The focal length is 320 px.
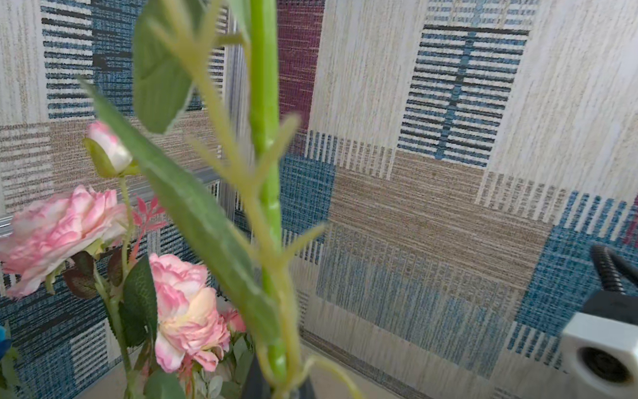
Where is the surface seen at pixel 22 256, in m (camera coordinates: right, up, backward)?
(-0.160, -0.029, -0.158)

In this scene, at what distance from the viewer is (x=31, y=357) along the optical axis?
0.523 m

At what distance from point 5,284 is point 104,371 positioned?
11.79 inches

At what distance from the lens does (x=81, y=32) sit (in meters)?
0.440

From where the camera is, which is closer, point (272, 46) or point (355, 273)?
point (272, 46)

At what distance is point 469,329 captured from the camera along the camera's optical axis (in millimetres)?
717

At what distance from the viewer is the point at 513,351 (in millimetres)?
695

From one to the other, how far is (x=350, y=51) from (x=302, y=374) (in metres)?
0.659

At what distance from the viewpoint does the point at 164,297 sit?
0.193m

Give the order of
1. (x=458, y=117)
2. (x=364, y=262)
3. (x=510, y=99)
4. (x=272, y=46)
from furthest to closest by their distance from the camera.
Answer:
(x=364, y=262), (x=458, y=117), (x=510, y=99), (x=272, y=46)

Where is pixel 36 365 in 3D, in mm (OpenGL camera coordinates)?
(-505, -279, -535)

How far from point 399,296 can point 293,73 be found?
0.526 meters

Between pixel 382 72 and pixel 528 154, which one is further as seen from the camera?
pixel 382 72

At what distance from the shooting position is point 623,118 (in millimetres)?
533

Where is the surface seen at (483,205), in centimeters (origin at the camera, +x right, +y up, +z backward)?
(29.8, -0.8, -64.0)

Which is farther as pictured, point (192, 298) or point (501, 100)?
point (501, 100)

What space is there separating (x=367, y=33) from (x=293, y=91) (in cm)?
19.7

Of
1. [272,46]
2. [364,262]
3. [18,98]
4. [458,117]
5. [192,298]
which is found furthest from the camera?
[364,262]

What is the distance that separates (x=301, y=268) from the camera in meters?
0.863

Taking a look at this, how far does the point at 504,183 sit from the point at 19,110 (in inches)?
30.59

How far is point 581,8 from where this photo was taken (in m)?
0.511

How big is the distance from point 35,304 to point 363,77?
28.08 inches

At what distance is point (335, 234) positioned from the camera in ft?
2.588
